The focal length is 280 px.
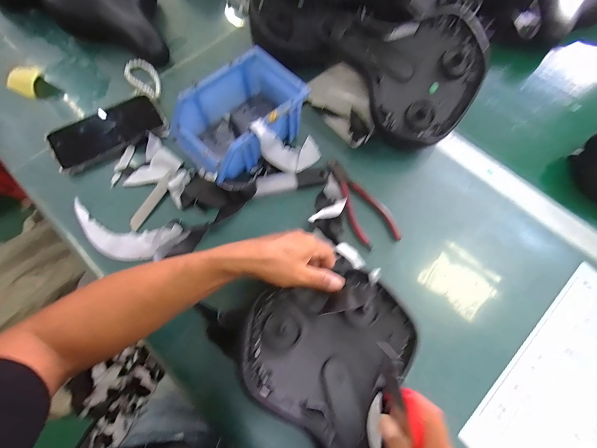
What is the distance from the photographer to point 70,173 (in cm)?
41.4

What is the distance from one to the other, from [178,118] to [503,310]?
513 mm

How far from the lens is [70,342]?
0.239 meters

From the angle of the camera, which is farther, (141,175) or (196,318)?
(141,175)

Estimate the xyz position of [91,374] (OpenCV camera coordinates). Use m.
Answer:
(-0.560, 0.407, 0.749)

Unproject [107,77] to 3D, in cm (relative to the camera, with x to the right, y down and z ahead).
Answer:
(-34.3, -26.4, 49.9)

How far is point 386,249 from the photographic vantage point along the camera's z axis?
39.9 cm

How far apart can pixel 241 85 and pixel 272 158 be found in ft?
0.478

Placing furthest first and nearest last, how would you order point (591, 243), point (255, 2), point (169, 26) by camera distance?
point (169, 26)
point (255, 2)
point (591, 243)

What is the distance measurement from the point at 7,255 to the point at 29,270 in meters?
0.065

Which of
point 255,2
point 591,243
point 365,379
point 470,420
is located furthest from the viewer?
point 255,2

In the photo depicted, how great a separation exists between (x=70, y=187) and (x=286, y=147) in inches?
12.73

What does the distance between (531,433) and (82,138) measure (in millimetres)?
717

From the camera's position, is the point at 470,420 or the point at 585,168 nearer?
the point at 470,420

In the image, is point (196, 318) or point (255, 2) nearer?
point (196, 318)

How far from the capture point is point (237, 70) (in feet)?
1.376

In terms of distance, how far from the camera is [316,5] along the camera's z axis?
0.489m

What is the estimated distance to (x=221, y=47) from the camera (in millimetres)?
551

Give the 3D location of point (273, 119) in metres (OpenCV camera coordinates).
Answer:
(-0.033, -0.140, 0.371)

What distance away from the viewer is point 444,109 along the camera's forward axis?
41.9cm

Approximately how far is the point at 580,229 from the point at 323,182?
1.274ft

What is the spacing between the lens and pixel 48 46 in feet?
1.789

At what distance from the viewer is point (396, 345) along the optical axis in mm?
290
